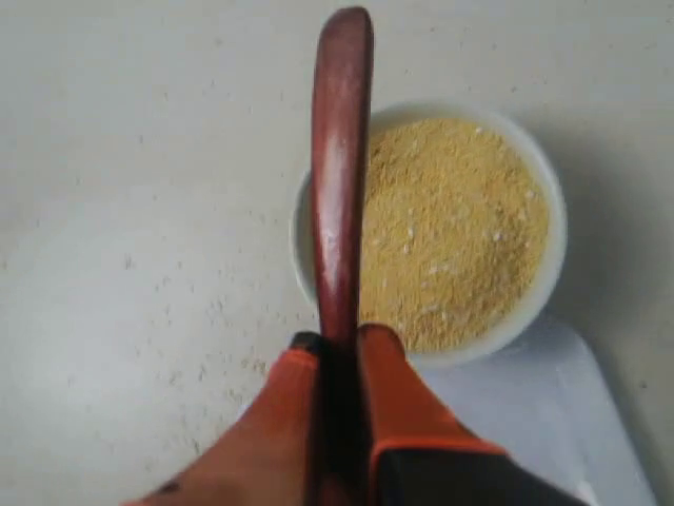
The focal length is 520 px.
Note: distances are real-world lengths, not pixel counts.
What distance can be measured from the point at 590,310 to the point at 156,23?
333 mm

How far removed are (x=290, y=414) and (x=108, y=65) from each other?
14.04 inches

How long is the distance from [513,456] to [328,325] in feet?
0.67

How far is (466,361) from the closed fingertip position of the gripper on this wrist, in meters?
0.12

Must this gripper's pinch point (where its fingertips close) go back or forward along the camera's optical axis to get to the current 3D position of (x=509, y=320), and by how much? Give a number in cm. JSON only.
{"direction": "forward", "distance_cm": 10.6}

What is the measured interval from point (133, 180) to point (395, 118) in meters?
0.19

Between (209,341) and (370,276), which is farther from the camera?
(209,341)

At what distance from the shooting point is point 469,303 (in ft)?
0.79

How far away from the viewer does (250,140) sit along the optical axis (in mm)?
334

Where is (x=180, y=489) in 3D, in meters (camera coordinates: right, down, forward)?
(-0.019, 0.031, 0.063)

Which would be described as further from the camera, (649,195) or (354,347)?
(649,195)

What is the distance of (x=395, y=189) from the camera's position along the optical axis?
266mm

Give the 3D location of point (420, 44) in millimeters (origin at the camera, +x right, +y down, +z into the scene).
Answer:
(53, -116, 325)

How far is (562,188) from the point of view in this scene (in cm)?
28.8

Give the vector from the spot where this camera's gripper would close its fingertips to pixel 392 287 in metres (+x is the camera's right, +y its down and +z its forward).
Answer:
(0.026, -0.006, 0.133)

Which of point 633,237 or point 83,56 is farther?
point 83,56

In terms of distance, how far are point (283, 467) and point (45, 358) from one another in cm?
32.2

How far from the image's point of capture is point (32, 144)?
0.37 metres

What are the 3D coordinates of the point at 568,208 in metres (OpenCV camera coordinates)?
(0.127, -0.013, 0.285)

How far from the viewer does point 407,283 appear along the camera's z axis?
0.827ft

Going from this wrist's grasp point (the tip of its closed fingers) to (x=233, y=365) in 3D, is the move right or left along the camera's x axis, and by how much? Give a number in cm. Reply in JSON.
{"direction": "left", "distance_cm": 6.1}

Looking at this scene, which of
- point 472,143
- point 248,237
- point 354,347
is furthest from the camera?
point 248,237

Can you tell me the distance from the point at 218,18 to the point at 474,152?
0.691ft

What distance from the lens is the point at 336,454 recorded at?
106mm

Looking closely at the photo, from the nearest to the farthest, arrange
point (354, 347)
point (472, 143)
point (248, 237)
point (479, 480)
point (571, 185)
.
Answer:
point (479, 480) < point (354, 347) < point (472, 143) < point (571, 185) < point (248, 237)

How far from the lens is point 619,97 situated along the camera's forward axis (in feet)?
0.96

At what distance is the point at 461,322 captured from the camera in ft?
0.78
